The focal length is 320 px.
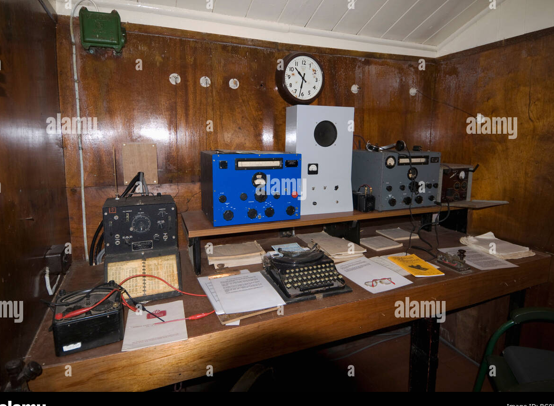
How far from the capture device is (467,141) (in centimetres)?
242

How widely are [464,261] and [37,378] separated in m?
2.01

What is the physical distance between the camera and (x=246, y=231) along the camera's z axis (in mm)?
1642

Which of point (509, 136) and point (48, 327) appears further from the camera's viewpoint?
point (509, 136)

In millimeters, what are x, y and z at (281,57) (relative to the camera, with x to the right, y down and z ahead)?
(33, -955, 2125)

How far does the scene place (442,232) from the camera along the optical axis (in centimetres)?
246

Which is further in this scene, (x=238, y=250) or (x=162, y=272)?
(x=238, y=250)

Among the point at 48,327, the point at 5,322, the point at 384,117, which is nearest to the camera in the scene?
the point at 5,322

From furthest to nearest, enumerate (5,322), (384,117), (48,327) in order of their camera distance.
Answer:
(384,117) > (48,327) > (5,322)

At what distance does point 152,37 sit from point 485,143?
2.30 metres

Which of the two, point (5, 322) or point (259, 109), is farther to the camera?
point (259, 109)

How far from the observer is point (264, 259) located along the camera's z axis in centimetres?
173

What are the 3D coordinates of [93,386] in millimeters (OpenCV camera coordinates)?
(-619, 621, 1076)

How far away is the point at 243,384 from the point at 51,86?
5.32 ft

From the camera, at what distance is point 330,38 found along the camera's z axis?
2.26 metres

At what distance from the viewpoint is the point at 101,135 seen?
1.81m

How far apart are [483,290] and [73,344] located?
1990 millimetres

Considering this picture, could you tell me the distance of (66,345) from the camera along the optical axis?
3.53 ft

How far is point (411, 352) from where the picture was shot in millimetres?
1895

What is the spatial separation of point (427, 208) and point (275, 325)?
1.37 meters

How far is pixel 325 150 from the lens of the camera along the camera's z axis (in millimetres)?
1895

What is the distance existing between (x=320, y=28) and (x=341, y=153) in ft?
3.06

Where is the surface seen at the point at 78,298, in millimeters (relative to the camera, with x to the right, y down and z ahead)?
(-732, 353, 1184)
